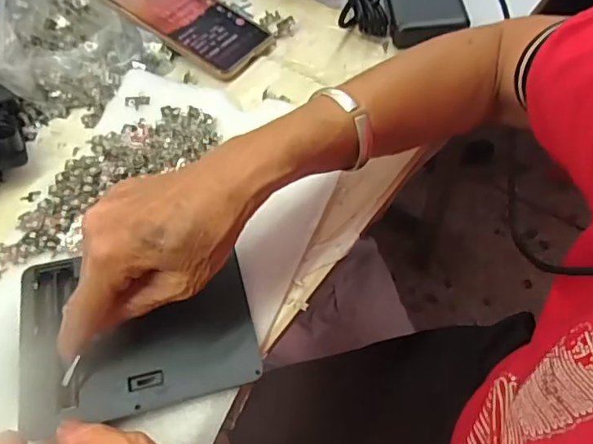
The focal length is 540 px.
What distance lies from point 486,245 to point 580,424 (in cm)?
94.8

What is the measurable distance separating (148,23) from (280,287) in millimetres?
288

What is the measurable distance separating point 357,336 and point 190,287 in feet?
2.69

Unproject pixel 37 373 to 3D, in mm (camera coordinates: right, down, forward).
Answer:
(-149, 88, 330)

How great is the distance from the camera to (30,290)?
35.7 centimetres

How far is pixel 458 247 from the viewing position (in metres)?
1.20

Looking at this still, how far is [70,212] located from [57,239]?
0.02 meters

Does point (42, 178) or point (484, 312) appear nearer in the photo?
point (42, 178)

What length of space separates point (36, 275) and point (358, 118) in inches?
8.99

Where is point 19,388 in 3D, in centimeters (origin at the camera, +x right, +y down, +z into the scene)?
(-15.7, 9.5, 32.6)

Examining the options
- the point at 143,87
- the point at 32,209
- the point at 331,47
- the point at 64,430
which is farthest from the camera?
the point at 331,47

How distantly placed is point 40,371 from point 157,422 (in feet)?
0.25

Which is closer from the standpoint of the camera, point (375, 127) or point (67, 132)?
point (375, 127)

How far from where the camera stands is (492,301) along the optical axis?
1.18 meters

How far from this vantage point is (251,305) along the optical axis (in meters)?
0.37

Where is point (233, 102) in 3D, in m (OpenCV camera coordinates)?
(-0.054, -0.104, 0.471)

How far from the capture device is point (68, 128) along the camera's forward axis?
47.2cm

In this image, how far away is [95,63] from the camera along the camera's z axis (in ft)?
1.60

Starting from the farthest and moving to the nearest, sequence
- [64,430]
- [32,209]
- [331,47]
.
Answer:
1. [331,47]
2. [32,209]
3. [64,430]

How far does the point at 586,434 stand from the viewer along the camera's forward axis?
281mm

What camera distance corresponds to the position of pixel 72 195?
0.42 meters

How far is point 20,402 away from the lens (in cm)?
32.2

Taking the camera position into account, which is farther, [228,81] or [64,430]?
[228,81]
